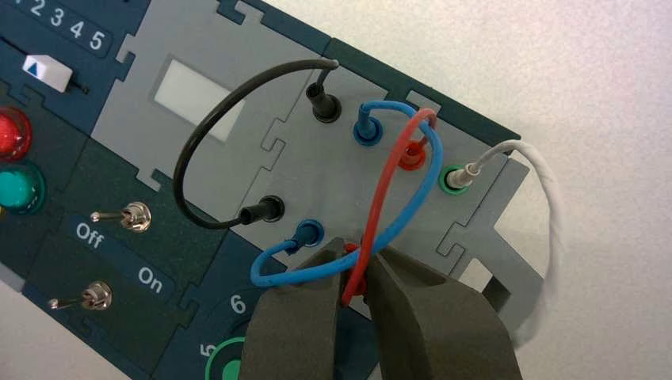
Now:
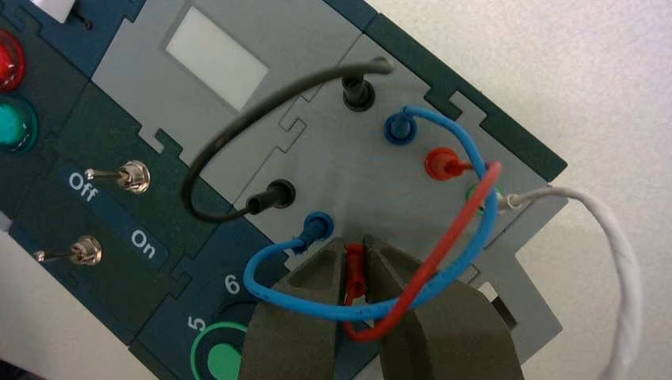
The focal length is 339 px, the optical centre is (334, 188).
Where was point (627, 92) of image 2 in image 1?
hidden
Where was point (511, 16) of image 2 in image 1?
hidden
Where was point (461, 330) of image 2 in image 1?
on the gripper
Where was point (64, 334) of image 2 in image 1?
out of view
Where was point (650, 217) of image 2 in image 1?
[536, 248]
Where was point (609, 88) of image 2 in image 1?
hidden
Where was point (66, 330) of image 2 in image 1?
out of view
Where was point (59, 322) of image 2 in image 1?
out of view
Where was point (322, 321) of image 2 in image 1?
on the gripper
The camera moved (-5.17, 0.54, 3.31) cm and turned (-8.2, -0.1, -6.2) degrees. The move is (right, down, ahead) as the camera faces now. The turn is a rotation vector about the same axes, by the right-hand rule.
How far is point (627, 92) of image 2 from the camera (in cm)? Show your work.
Match in image 1: hidden, so can't triangulate
Depth by eye: about 18.6 cm
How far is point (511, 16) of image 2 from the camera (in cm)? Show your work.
Match in image 1: hidden, so can't triangulate
Depth by eye: about 18.9 cm
